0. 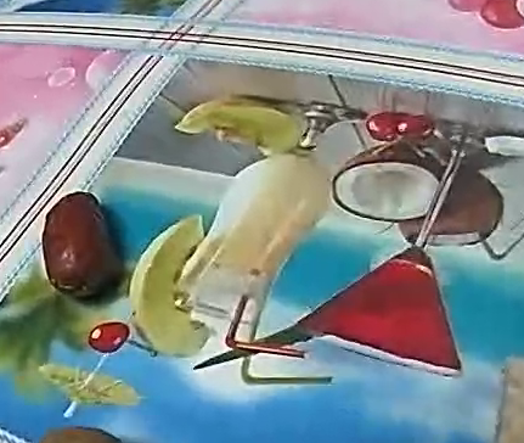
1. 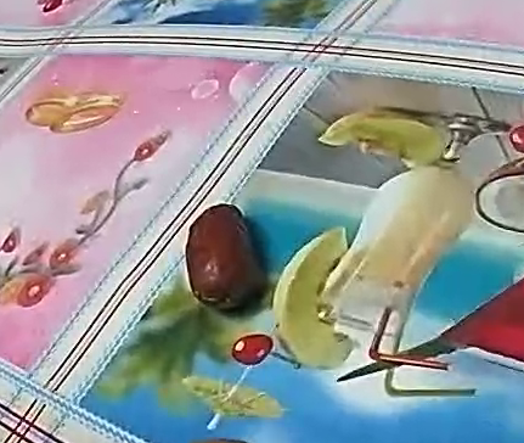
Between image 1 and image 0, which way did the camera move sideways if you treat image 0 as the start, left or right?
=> left
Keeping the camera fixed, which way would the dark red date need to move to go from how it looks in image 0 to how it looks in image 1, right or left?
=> right
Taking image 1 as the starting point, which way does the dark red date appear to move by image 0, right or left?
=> left
